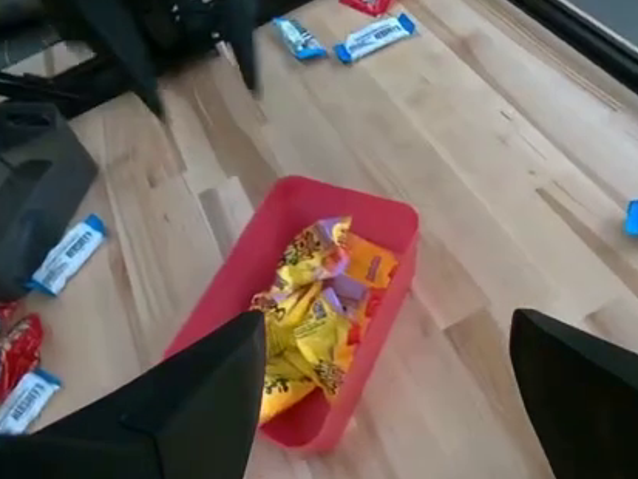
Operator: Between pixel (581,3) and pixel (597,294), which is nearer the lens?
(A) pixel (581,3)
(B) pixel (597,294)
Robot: (B) pixel (597,294)
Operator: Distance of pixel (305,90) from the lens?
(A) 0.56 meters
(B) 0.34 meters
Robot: (A) 0.56 meters
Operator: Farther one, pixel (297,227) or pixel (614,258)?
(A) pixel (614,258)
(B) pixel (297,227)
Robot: (B) pixel (297,227)
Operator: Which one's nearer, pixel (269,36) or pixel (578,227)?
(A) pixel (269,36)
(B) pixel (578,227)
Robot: (B) pixel (578,227)
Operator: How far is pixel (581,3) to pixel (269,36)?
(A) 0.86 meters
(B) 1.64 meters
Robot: (B) 1.64 meters
